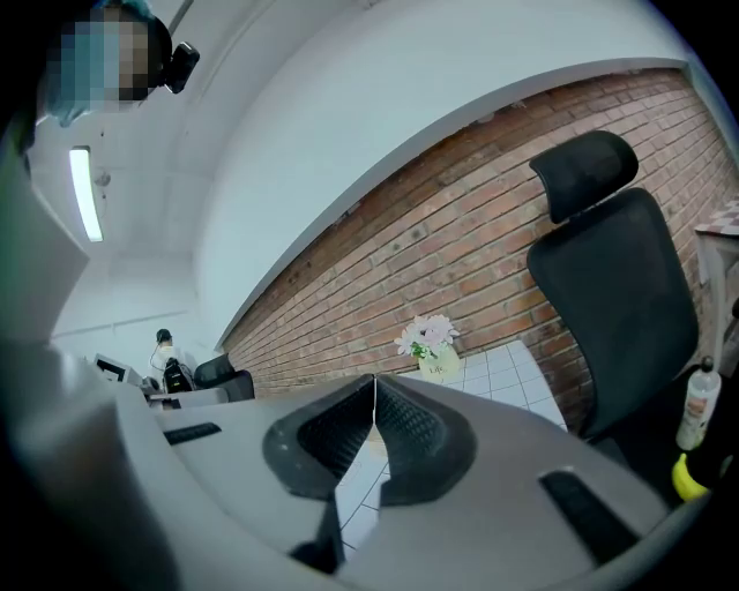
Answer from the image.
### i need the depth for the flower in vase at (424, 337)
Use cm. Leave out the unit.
45.5

